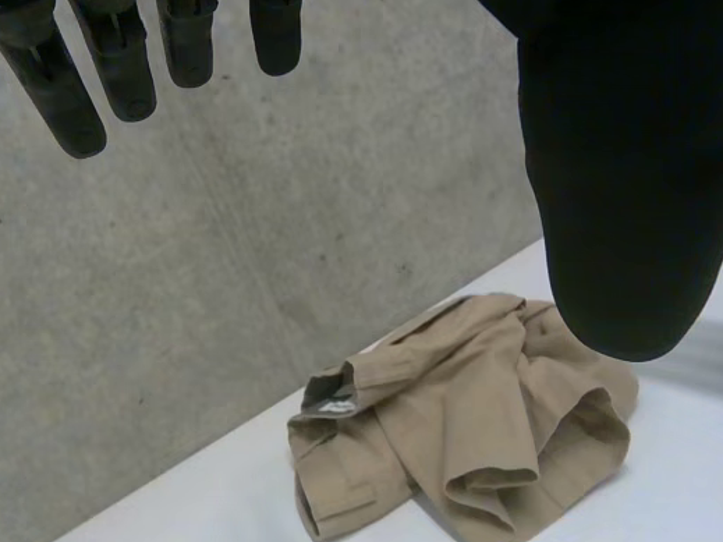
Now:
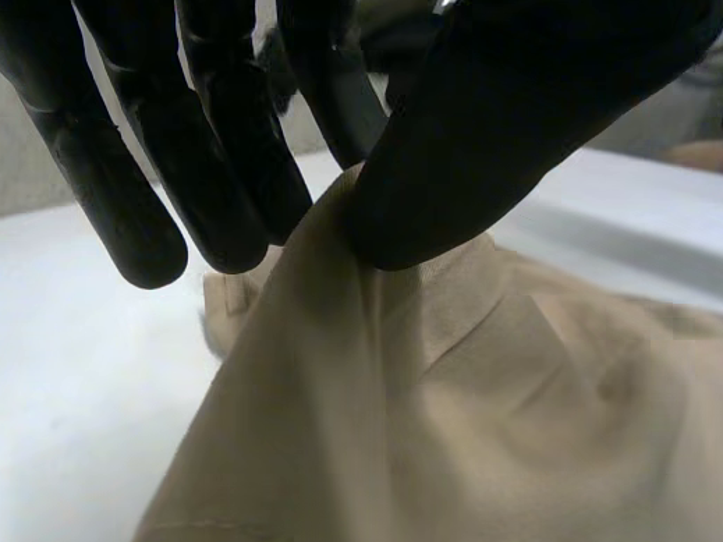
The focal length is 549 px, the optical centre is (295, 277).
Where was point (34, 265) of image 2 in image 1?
[275, 517]
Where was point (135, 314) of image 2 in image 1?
out of view
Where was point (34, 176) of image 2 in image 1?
[221, 398]
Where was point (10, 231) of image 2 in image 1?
[221, 469]
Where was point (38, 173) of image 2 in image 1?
[224, 394]
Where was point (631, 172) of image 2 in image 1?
out of view
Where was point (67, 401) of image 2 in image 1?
out of view
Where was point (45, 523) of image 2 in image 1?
out of view
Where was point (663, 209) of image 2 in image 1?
out of view
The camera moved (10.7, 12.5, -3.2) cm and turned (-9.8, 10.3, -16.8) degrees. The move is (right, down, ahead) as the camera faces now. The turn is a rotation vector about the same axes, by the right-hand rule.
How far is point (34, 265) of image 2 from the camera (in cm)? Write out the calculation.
Same point in image 1: (275, 517)
Lens distortion: small
Without the rotation = (275, 517) rotated by (9.8, -10.3, 16.8) degrees = (125, 389)
Disparity in y = 389 − 265 = 124 px
Pixels from centre = 389 − 277 = 112 px
Depth = (focal length × move down − pixels from centre × move ahead) / disparity = (549 × 12.5 − 112 × (-3.2)) / 124 = (6862.5 − (-358.4)) / 124 = 7220.9 / 124 = 58.2 cm
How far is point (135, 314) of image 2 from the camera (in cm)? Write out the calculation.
Same point in image 1: out of view, so can't triangulate
Depth ≈ 45.3 cm
